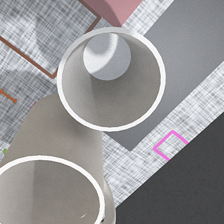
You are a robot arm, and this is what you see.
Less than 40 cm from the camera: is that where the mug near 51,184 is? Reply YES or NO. YES.
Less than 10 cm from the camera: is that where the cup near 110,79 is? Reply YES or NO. NO.
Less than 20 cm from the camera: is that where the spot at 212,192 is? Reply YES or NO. NO.
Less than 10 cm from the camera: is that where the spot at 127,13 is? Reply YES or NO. NO.
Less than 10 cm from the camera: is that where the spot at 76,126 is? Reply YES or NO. NO.
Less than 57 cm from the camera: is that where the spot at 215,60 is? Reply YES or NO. YES.
